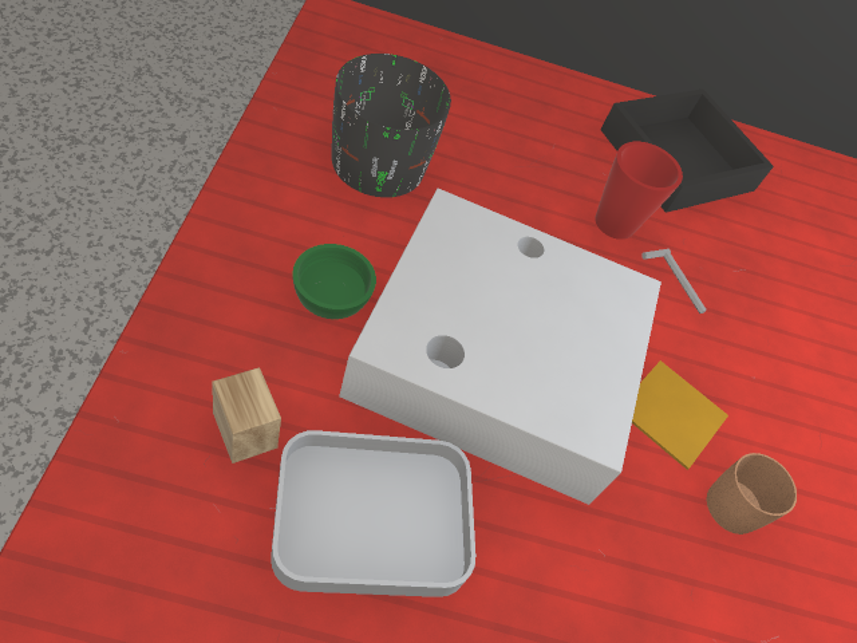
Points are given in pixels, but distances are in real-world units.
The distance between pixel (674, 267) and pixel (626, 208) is 8 cm.
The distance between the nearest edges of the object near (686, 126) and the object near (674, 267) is 6 cm.
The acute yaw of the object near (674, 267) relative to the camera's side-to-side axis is 70 degrees.
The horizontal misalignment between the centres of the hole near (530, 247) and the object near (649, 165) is 16 cm.
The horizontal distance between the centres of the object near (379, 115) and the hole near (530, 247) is 19 cm.
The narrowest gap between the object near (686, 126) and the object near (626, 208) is 4 cm.
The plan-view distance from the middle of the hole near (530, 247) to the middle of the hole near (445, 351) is 14 cm.
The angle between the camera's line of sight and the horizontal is 53 degrees.
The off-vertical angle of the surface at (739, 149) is 1 degree.
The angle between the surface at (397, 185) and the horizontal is 84 degrees.
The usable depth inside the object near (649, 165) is 8 cm.
